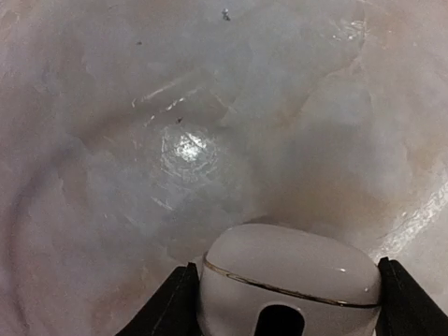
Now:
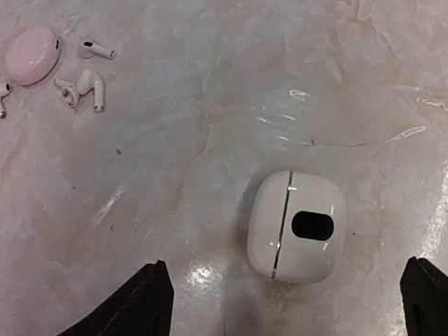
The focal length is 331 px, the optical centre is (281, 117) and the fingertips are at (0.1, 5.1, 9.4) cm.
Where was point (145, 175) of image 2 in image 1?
[256, 65]
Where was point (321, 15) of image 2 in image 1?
out of view
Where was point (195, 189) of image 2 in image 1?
[321, 114]
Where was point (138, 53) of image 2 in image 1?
out of view
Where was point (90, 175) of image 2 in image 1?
[171, 34]
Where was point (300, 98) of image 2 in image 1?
out of view
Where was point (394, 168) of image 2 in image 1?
out of view
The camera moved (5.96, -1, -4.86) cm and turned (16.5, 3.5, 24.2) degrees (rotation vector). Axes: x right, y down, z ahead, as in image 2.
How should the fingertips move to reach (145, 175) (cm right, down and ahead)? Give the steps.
Match in image 1: (256, 65)
Lens distortion: too large to triangulate
Depth by eye ≈ 17.3 cm
Right of the camera ≈ -7.6 cm
Down from the camera ≈ 3.2 cm
From the fingertips = (right, down, depth) - fingertips = (-7.6, 3.2, 17.3) - (0.1, 5.1, 9.4) = (-7.7, -1.9, 7.9) cm
Is that point where the fingertips would close? no
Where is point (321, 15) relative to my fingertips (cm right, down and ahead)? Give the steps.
Match in image 1: out of view, so can't triangulate
Depth by eye ≈ 22.6 cm
Right of the camera ≈ 2.8 cm
Down from the camera ≈ -7.2 cm
From the fingertips = (right, down, depth) - fingertips = (2.8, -7.2, 22.6) - (0.1, 5.1, 9.4) = (2.7, -12.3, 13.2) cm
Is that point where the fingertips would close? no
